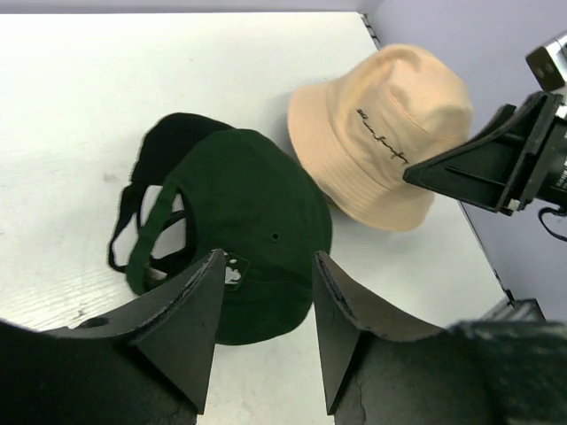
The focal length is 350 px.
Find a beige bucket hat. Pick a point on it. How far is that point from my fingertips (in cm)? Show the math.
Where the fingertips would meet: pixel (269, 256), depth ≈ 14.9 cm
Beige bucket hat: pixel (361, 126), depth ≈ 43.6 cm
Forward = object depth - fingertip depth = 43.6 - 14.9 = 28.7 cm
Right of the fingertips ≈ 10.4 cm
Down from the fingertips ≈ -13.0 cm
Straight-line distance = √(forward² + right² + down²) = √(28.7² + 10.4² + (-13.0)²) = 33.2 cm
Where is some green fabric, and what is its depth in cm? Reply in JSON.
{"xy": [260, 210], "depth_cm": 24.9}
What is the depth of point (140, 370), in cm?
6.3
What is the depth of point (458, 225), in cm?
70.9
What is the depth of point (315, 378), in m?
0.485
